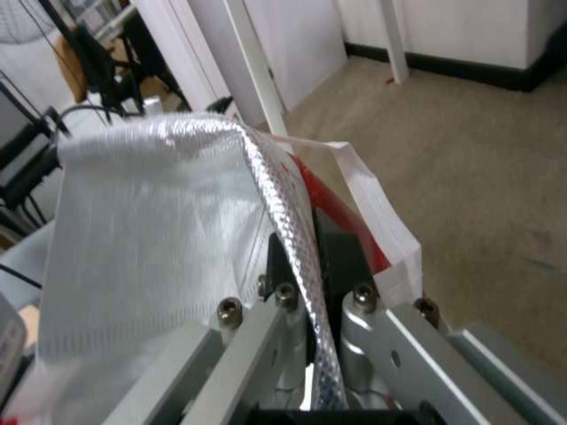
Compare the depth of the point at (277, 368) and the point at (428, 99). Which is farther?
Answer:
The point at (428, 99)
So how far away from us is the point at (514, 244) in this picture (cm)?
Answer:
59.3 cm
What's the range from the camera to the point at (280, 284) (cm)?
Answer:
9.6 cm
